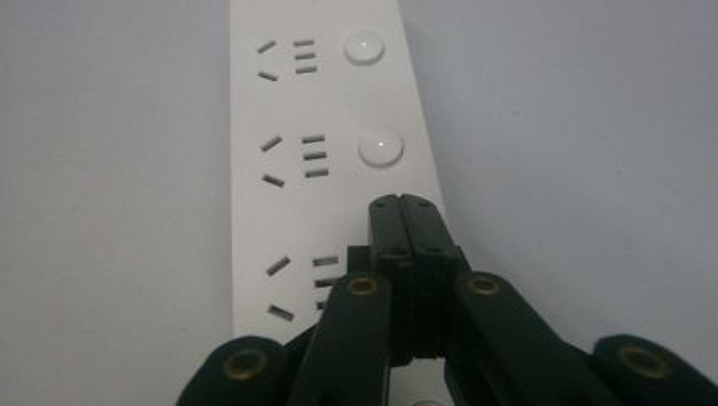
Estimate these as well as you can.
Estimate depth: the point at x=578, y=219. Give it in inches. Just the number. 5.6
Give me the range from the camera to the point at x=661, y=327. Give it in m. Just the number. 0.129
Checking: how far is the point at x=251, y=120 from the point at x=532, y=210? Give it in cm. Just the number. 11.2
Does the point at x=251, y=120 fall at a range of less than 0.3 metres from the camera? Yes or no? Yes
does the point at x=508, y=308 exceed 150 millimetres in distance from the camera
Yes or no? No
